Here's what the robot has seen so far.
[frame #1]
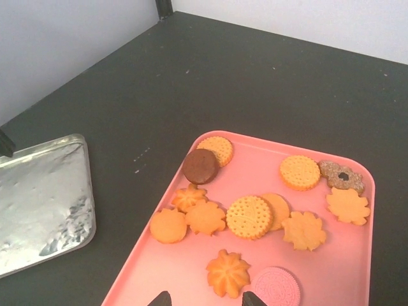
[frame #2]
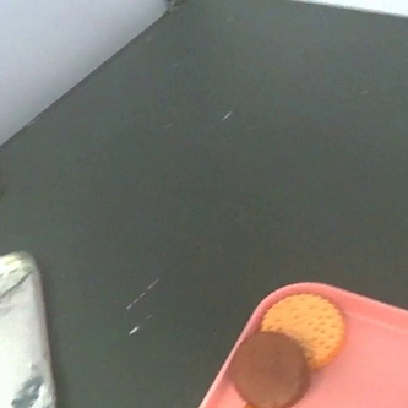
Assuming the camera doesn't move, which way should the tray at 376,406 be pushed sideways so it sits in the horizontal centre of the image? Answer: Left
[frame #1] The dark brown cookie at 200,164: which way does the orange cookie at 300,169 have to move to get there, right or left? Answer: Left
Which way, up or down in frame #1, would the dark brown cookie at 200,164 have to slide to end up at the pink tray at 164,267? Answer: Down
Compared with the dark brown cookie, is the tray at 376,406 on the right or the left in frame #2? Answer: Right
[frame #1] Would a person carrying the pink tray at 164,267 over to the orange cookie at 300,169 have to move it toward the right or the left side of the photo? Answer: Right
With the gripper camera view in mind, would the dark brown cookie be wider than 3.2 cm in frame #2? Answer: Yes
